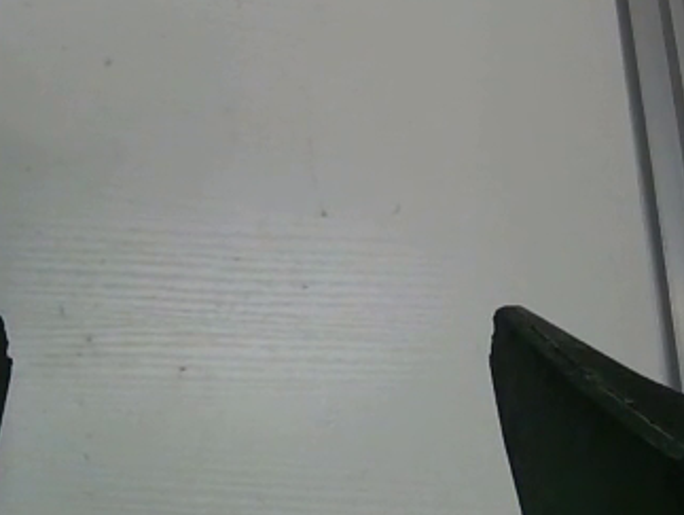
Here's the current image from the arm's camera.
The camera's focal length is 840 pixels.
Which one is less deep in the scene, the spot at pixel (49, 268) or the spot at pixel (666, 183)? spot at pixel (49, 268)
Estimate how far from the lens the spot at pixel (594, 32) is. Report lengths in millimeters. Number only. 479
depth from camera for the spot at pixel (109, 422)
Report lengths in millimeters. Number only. 342
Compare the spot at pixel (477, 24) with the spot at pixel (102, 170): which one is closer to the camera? spot at pixel (102, 170)
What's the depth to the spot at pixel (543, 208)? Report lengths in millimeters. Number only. 436
